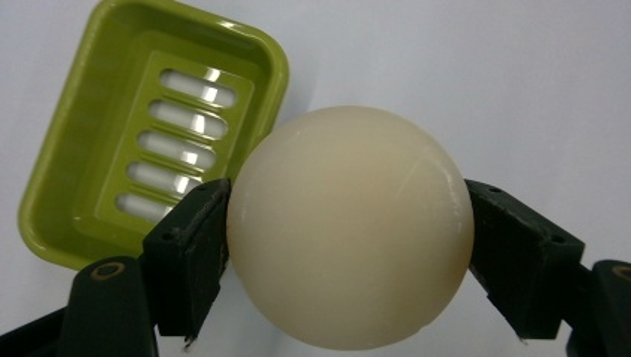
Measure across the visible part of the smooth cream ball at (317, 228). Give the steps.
True size ~ 6.1 cm
Edge pixels: (228, 228), (472, 228)
Size in pixels = 472 - 228 = 244 px
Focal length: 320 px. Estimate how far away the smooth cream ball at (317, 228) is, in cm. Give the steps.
Depth = focal length * true size / size in pixels = 320 * 6.1 / 244 = 8.0 cm
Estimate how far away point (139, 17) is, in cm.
15.3
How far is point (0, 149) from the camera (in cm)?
17.4
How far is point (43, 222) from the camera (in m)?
0.144
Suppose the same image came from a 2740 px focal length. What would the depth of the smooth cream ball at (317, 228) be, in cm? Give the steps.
Depth = focal length * true size / size in pixels = 2740 * 6.1 / 244 = 68.5 cm
